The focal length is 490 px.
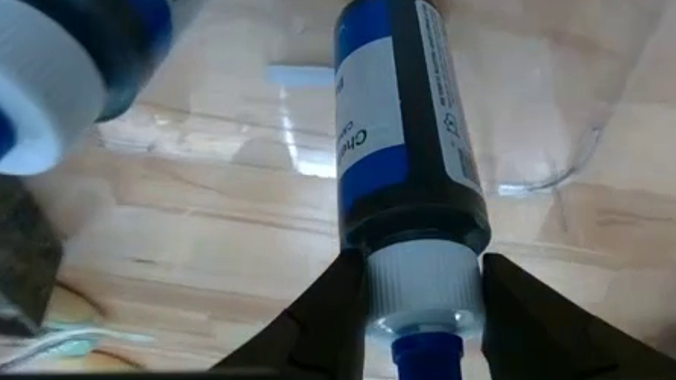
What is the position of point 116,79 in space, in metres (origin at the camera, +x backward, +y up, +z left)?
(-0.092, 0.020, 0.040)

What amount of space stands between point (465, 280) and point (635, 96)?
120 millimetres

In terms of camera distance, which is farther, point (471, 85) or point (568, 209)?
point (568, 209)

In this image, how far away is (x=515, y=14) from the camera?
155 millimetres

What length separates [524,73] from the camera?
0.17m

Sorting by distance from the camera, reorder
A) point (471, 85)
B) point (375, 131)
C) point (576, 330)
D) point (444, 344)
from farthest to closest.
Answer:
point (471, 85) → point (375, 131) → point (444, 344) → point (576, 330)

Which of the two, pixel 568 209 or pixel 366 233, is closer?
pixel 366 233

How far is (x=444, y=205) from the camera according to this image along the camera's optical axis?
10.1 centimetres

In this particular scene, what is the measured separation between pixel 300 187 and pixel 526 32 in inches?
4.86

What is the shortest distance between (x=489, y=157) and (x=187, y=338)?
29.1cm

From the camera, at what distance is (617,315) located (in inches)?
10.67

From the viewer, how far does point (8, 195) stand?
259 millimetres

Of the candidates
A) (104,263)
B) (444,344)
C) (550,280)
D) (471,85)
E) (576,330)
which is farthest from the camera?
(104,263)

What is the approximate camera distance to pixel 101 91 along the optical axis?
0.09 m

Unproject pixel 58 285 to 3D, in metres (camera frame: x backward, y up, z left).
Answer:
(-0.351, -0.065, 0.190)

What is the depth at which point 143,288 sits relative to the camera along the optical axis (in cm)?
34.2

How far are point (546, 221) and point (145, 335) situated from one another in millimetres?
323

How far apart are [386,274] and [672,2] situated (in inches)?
5.01

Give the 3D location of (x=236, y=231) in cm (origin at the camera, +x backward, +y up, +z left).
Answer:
(-27.3, -2.3, 5.5)

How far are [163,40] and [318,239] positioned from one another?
175 mm

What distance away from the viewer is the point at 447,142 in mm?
111

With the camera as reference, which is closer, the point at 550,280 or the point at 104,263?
the point at 550,280

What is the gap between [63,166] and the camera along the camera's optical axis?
0.841 ft
